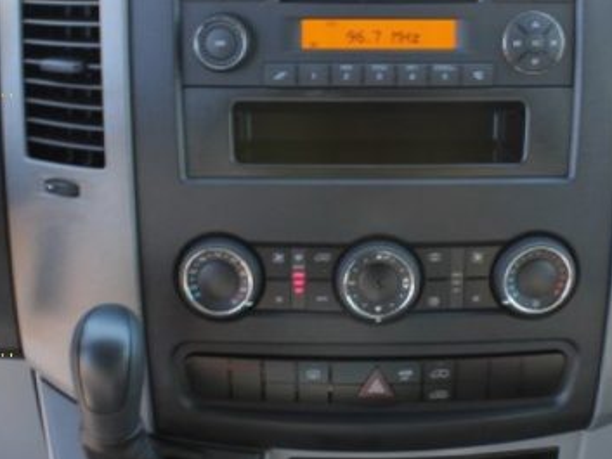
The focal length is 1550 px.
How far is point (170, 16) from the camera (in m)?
0.816
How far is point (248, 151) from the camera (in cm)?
83.5
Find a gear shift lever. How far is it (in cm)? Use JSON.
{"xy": [127, 447], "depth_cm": 81.3}
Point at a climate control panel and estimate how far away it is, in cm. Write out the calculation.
Position in the image: (375, 279)
Edge pixels: (177, 279), (576, 276)
Size in pixels = sqrt((576 - 177)^2 + (279 - 276)^2) = 399 px
True size: about 21.7 cm
Depth = focal length * true size / size in pixels = 1550 * 21.7 / 399 = 84.3 cm
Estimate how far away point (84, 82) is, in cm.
83.0
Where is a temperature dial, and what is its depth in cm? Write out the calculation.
Position in the image: (378, 281)
Edge pixels: (338, 291), (420, 269)
Size in pixels = sqrt((420 - 338)^2 + (291 - 269)^2) = 85 px
True size: about 4.6 cm
Depth = focal length * true size / size in pixels = 1550 * 4.6 / 85 = 83.9 cm
